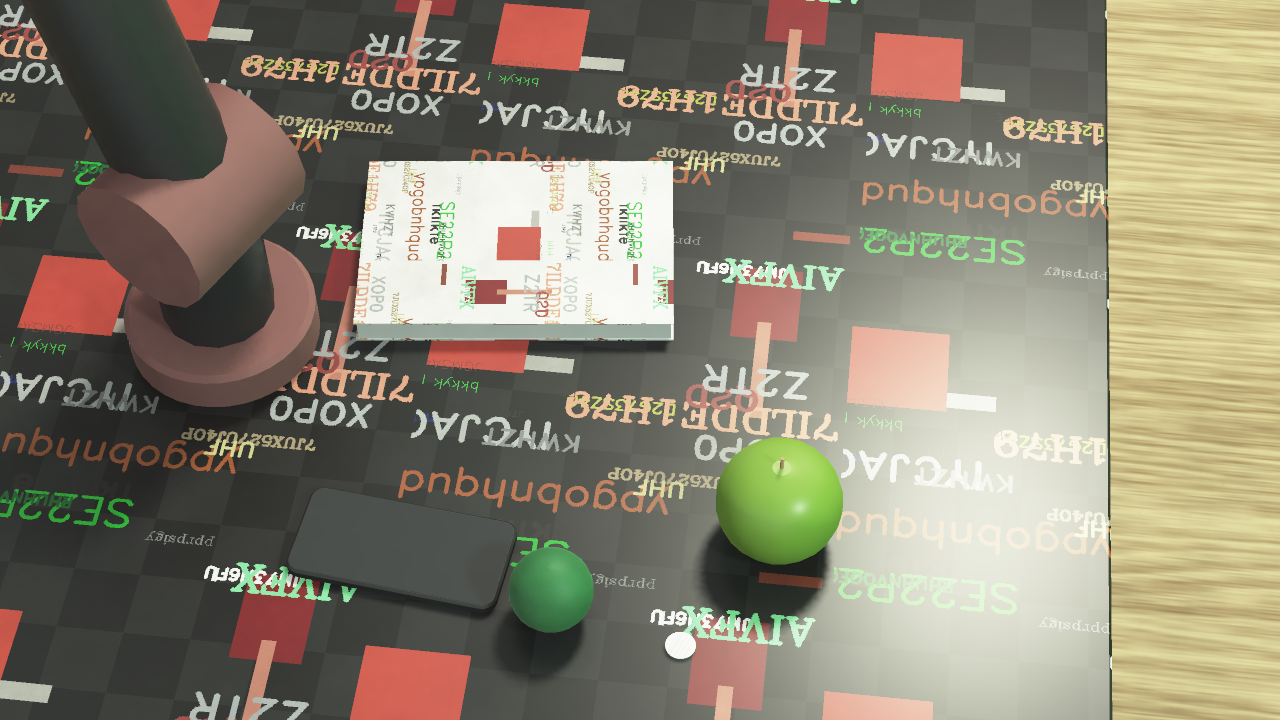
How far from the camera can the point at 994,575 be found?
1505mm

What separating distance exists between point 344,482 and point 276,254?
183 mm

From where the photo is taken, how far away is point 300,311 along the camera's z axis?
1.596m

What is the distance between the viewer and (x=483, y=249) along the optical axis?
1649mm

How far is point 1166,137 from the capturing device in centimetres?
256.7

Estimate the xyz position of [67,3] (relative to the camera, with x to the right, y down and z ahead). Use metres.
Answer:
(-0.338, -0.210, 1.359)

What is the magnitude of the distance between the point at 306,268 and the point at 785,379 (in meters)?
0.357

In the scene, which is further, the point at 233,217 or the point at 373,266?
the point at 373,266

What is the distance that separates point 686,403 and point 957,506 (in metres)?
0.199

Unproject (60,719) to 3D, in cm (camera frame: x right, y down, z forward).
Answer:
(-36.3, 22.5, 144.4)

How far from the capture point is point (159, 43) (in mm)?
1403

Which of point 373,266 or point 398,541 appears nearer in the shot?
point 398,541

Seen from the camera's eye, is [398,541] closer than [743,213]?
Yes

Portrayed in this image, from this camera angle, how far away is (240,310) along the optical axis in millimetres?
1556

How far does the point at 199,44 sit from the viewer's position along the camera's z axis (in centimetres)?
180.2

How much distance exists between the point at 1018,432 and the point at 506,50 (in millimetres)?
515

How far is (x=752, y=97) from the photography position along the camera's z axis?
5.790 feet
